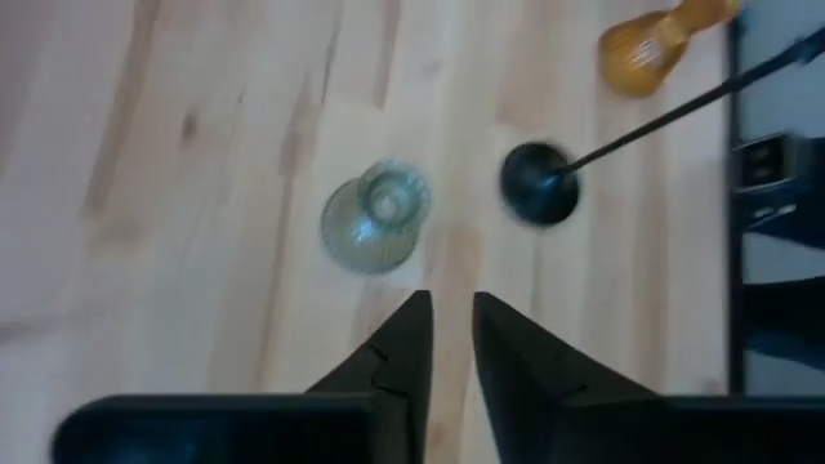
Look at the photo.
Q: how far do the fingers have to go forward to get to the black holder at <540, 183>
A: 0.216 metres
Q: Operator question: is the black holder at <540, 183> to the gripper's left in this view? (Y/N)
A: N
